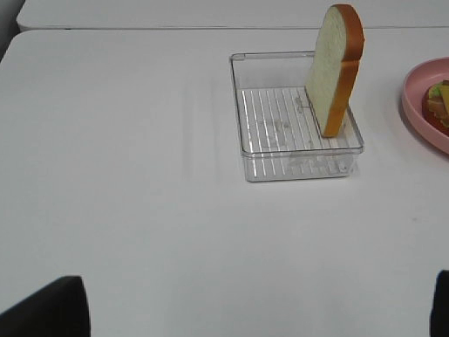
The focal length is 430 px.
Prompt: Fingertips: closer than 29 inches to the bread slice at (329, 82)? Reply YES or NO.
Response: YES

